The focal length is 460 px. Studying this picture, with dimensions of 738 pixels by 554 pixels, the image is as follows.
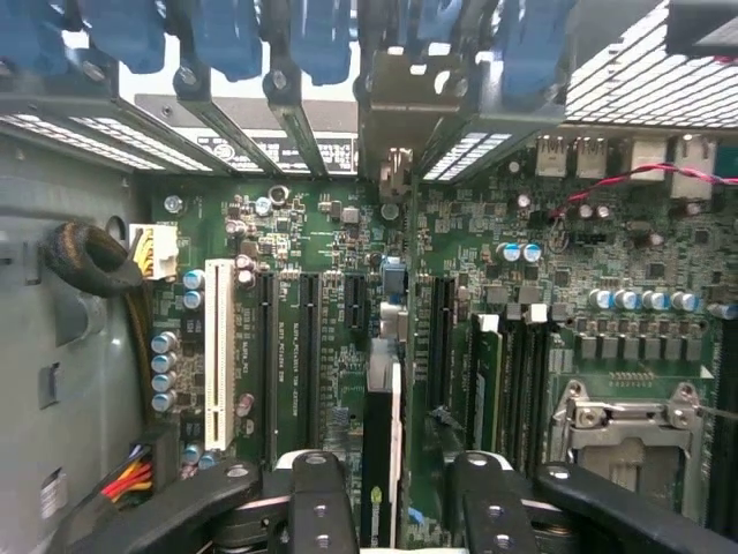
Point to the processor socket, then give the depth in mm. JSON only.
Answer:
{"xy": [629, 427], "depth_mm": 216}

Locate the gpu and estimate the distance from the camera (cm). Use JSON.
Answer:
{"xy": [382, 444], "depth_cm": 14.3}

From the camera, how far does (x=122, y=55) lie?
0.301 ft

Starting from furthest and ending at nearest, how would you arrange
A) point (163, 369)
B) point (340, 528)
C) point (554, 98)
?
point (163, 369) → point (554, 98) → point (340, 528)

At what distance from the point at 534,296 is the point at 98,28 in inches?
7.46

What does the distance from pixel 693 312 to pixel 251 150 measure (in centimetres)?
21.6

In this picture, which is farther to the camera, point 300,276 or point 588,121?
point 300,276

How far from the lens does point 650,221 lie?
214 millimetres

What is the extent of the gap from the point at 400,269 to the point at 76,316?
12.1 centimetres

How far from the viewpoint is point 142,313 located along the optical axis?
8.09 inches

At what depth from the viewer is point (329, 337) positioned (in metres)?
0.216

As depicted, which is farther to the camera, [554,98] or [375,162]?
[375,162]

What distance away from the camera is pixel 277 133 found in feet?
0.688

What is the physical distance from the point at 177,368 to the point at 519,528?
0.178m

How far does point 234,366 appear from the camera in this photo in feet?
0.702

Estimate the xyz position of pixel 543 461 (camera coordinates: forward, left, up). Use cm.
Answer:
(22.0, -8.6, -8.7)

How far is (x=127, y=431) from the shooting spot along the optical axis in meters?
0.205

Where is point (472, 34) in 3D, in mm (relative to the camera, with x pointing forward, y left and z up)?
(93, -21, 51)

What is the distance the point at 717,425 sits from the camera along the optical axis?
0.223m
